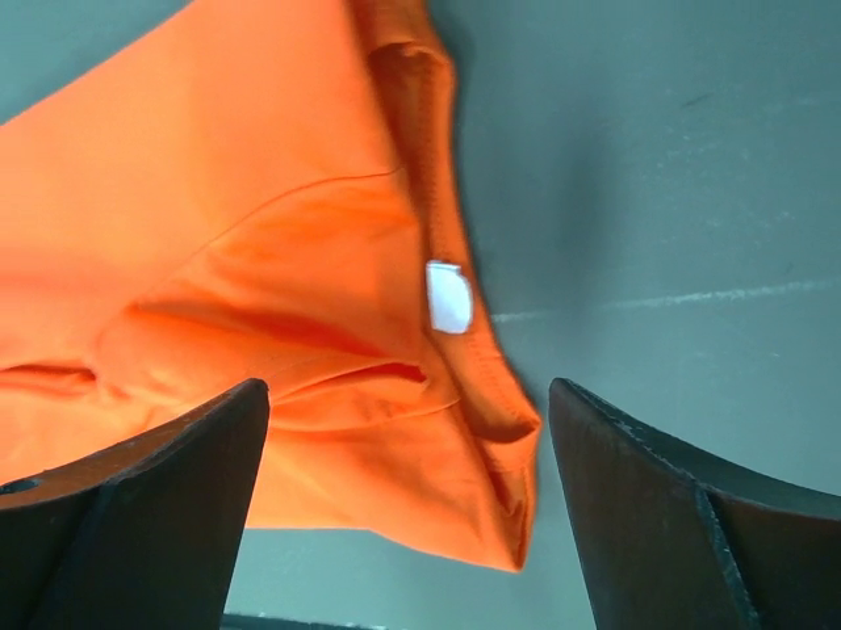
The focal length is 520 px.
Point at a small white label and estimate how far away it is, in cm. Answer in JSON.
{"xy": [448, 292], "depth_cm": 20.0}
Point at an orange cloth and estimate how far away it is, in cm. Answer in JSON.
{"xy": [229, 206], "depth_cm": 21.2}
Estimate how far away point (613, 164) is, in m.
0.178
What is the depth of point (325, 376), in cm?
18.8
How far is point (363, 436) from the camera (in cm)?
22.2
